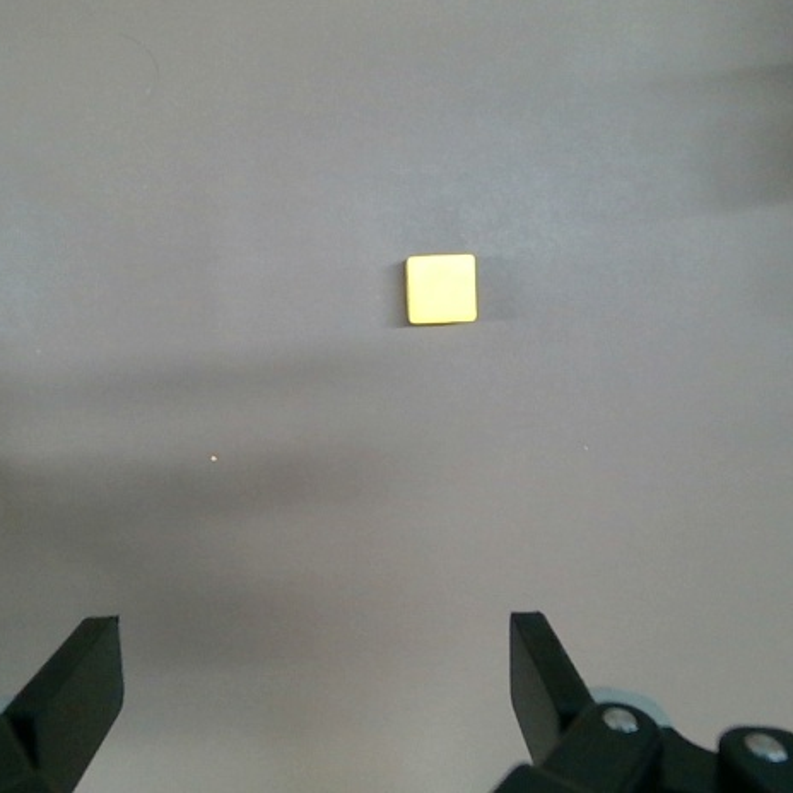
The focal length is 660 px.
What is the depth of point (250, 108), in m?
0.518
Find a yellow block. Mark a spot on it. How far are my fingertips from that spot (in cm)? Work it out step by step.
Where the fingertips would meet: at (316, 626), depth ≈ 16.4 cm
Yellow block: at (441, 281), depth ≈ 48.2 cm
Forward = object depth - fingertip depth = 48.2 - 16.4 = 31.8 cm
Right of the fingertips ≈ 7.0 cm
Down from the fingertips ≈ -13.6 cm
Straight-line distance = √(forward² + right² + down²) = √(31.8² + 7.0² + (-13.6)²) = 35.3 cm
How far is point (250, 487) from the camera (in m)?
0.565
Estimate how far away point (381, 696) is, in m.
0.590
